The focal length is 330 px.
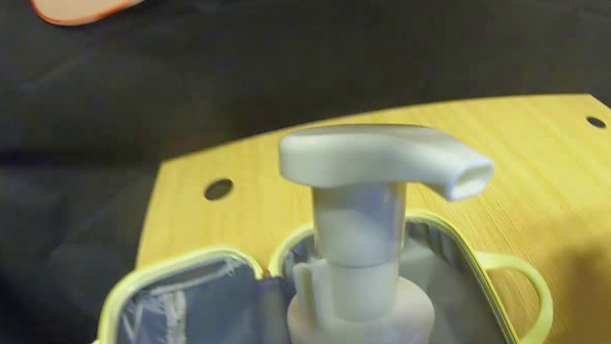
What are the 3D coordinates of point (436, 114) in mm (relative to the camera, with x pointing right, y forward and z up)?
(245, 587, 134)

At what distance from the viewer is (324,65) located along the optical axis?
51.5cm

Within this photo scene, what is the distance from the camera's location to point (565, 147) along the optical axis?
1.527ft

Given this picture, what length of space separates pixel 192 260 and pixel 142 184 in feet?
1.299

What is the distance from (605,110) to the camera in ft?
1.840

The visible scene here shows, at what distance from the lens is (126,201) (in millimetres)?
653

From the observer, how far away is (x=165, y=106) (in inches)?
21.35

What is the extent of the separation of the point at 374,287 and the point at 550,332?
31.4cm

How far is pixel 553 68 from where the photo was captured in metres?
0.552

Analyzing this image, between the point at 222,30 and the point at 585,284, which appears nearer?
the point at 585,284

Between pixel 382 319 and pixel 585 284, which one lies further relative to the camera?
pixel 585 284

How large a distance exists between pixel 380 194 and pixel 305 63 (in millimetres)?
479

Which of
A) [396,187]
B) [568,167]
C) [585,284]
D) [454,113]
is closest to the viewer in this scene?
[396,187]

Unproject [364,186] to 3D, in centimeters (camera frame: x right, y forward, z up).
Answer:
(1.4, 7.6, -0.4)

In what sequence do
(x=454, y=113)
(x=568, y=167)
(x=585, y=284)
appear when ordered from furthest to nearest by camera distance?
(x=454, y=113) → (x=568, y=167) → (x=585, y=284)

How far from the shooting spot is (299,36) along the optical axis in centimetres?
46.9

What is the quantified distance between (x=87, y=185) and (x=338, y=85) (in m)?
0.559

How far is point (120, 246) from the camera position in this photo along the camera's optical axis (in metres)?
0.668

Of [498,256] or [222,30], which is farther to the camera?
[222,30]

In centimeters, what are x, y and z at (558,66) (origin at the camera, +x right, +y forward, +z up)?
(54.6, 54.8, 31.1)

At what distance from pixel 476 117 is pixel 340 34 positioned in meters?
0.314

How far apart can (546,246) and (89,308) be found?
37.78 inches

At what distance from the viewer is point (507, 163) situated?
0.450 metres
